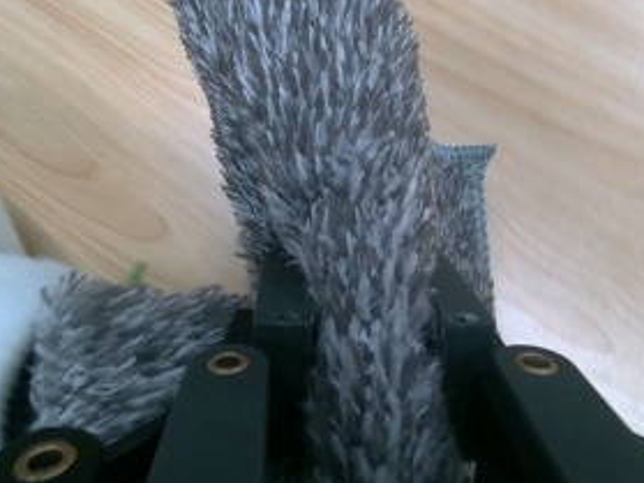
Of the two, the spot at pixel (610, 350) and the spot at pixel (236, 366), which one is farther back? Answer in a sentence.
In this photo, of the spot at pixel (610, 350) and the spot at pixel (236, 366), the more distant one is the spot at pixel (610, 350).

Roughly how far is the spot at pixel (610, 350) from the spot at pixel (499, 470) in the actual scene? Answer in a sentence.
Taking depth into account, the spot at pixel (610, 350) and the spot at pixel (499, 470) are 115 mm apart.

In terms of depth, which comes first from the camera: the spot at pixel (319, 310) or the spot at pixel (499, 24)? Answer in a sentence.
For the spot at pixel (319, 310) versus the spot at pixel (499, 24), closer to the camera is the spot at pixel (319, 310).

Measure the spot at pixel (319, 310) to the spot at pixel (236, 366), straight line. Answer in a sentence.
The spot at pixel (319, 310) and the spot at pixel (236, 366) are 16 mm apart.

Would you say the spot at pixel (571, 347) lies more than 310 mm from where the camera is?
No

What's the camera's distance to the spot at pixel (499, 470)? Answer in a sentence.
The camera is separated from the spot at pixel (499, 470) by 67 mm.

